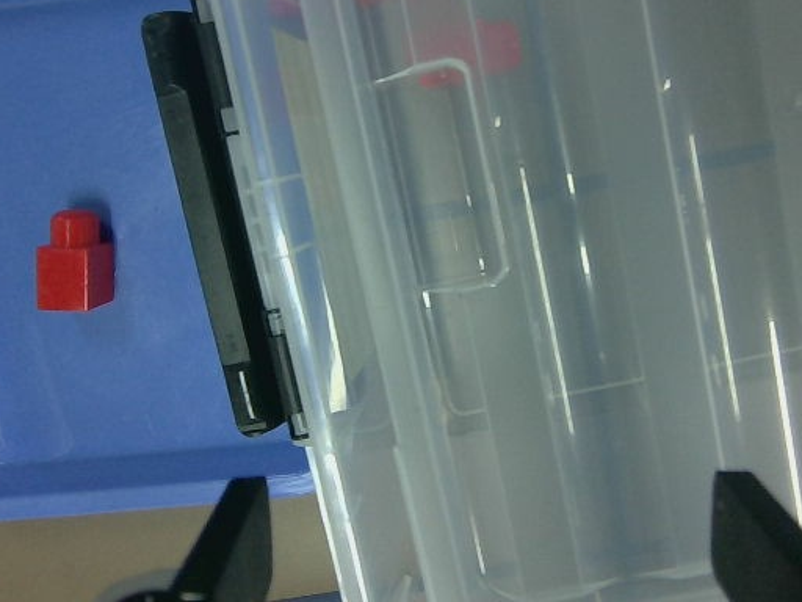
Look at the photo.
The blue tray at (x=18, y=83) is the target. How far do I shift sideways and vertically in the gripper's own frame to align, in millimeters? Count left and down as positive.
(263, -112)
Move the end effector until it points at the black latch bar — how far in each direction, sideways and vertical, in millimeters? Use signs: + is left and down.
(102, -29)
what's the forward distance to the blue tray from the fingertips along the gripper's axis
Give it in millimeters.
289
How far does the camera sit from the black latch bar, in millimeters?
296
